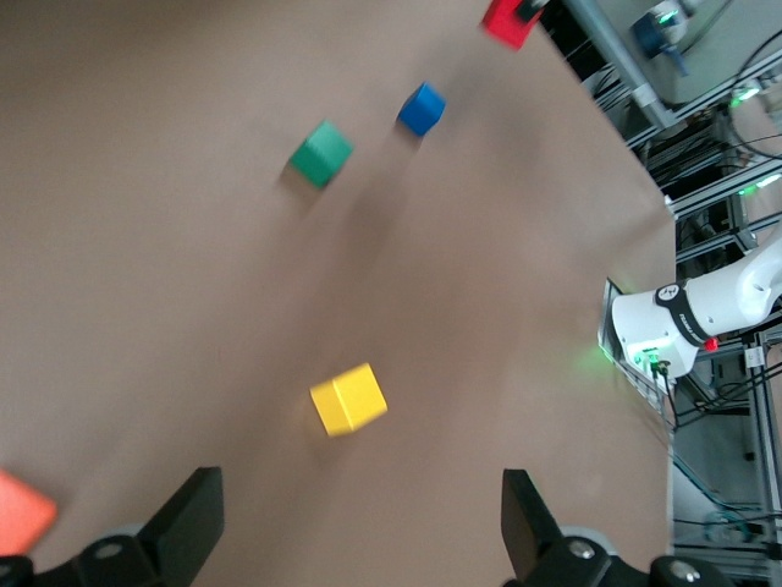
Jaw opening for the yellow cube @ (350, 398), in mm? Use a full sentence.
The breadth of the yellow cube @ (350, 398) is about 69 millimeters.
